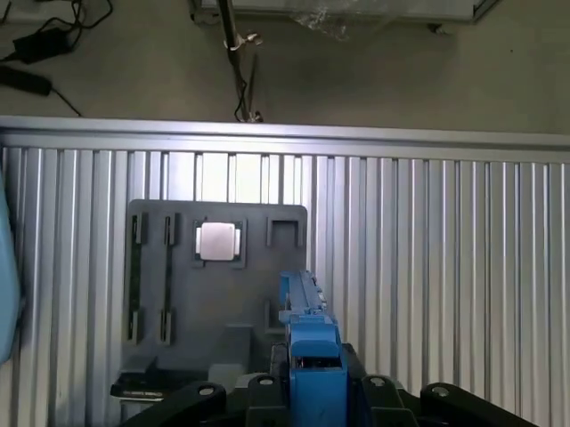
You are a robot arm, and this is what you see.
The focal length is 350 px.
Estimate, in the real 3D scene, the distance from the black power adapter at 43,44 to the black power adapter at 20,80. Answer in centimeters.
roughly 14.5 cm
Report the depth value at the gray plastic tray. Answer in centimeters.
It's about 39.7 cm away.
